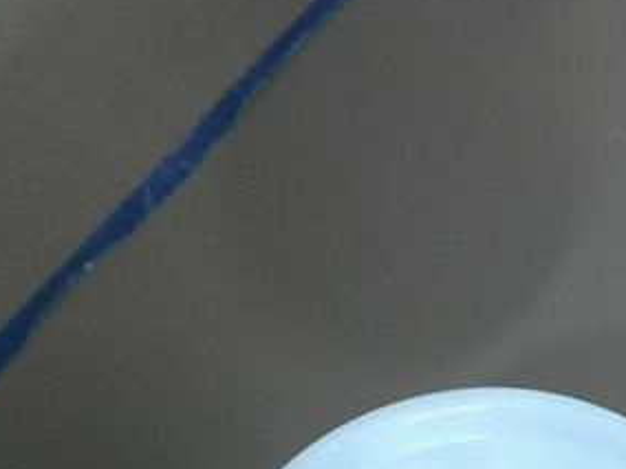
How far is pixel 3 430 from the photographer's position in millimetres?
334

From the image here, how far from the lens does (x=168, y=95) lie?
328mm

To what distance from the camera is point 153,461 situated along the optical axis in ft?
1.076

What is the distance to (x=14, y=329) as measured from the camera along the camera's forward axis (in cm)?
33.3

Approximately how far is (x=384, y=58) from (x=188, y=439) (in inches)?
5.28

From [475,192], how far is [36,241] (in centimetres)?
13.8

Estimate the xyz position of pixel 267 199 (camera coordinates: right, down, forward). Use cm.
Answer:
(-1.4, -1.1, 32.4)

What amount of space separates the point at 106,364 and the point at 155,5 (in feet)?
0.373

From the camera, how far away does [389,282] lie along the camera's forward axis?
319 millimetres

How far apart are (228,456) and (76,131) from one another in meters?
0.113

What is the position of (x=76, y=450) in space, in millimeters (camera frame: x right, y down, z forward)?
(-73, 68, 331)

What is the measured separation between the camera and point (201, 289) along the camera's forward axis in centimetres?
32.6

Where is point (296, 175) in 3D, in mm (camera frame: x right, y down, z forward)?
(-5, -19, 323)

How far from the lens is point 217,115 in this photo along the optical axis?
326 mm

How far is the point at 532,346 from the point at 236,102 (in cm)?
12.0

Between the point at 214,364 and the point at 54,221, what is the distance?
0.221 ft

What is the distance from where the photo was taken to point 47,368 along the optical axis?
33.2 cm

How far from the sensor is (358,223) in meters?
0.321
